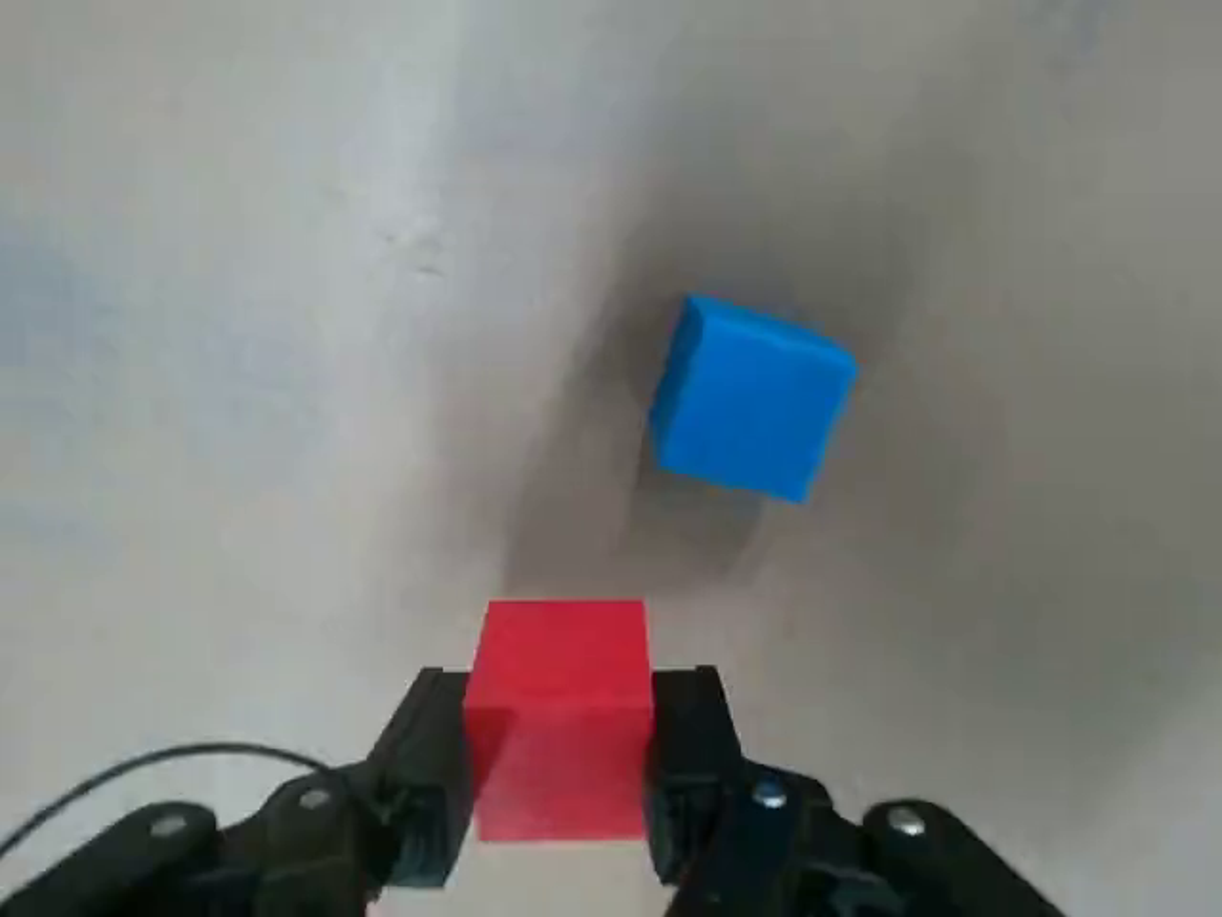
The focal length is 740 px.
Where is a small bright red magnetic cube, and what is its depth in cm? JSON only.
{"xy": [560, 715], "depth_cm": 12.4}
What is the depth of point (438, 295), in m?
0.185
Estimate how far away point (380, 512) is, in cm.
20.6
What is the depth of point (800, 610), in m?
0.221
